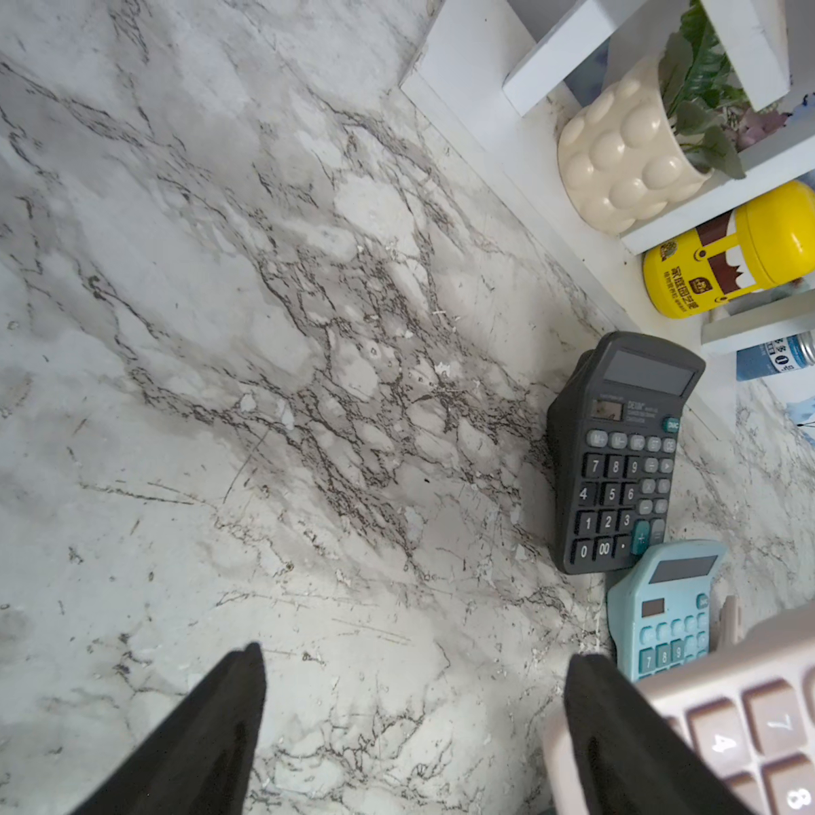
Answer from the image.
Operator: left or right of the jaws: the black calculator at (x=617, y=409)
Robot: Right
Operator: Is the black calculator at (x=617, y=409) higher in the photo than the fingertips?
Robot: Yes
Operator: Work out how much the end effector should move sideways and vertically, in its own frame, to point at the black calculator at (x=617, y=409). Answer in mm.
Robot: Right: 133 mm, then down: 43 mm
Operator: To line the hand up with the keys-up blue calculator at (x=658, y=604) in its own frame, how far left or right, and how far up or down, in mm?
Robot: Right: 181 mm, then down: 180 mm
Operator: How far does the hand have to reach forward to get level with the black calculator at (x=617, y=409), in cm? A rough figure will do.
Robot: 21 cm
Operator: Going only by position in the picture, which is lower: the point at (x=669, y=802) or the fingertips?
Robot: The point at (x=669, y=802)
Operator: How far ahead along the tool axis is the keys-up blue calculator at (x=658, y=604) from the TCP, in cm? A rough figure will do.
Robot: 18 cm
